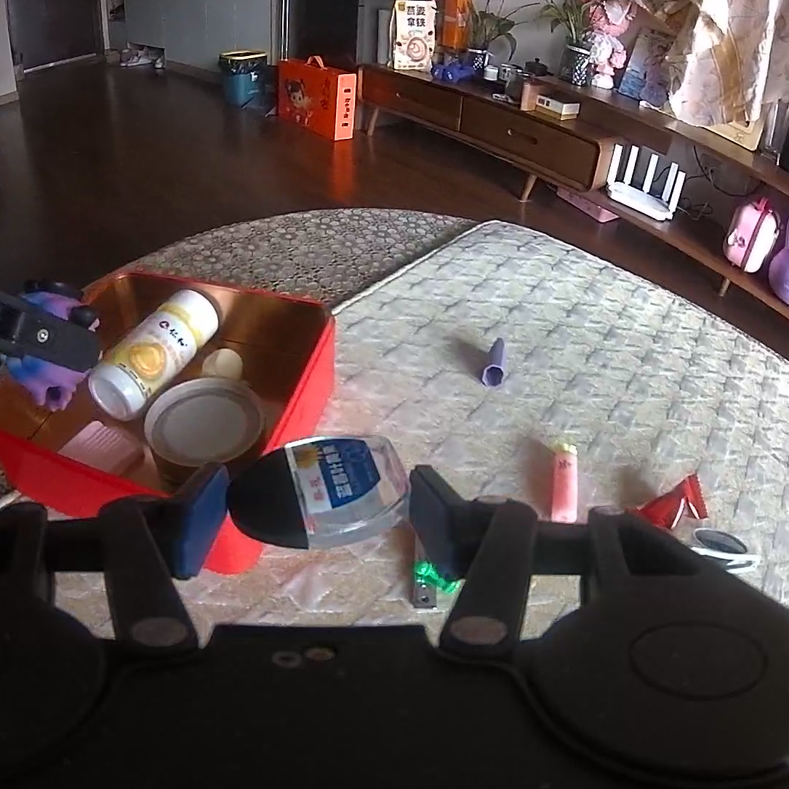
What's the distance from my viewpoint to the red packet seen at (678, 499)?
roughly 29.1cm
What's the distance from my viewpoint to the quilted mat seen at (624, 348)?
roughly 44.5cm
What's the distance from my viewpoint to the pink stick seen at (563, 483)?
roughly 31.6cm
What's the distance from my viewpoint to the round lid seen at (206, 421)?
roughly 33.6cm
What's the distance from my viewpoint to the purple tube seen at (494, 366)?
roughly 39.3cm
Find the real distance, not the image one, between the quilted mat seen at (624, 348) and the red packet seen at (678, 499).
roughly 18.9cm
